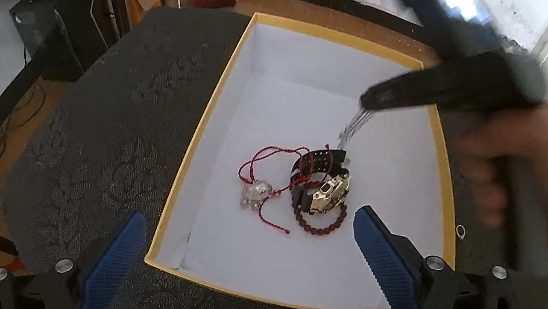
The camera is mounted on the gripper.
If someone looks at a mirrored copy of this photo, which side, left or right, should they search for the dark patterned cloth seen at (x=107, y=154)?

Right

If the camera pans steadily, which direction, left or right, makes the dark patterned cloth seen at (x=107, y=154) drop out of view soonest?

Right

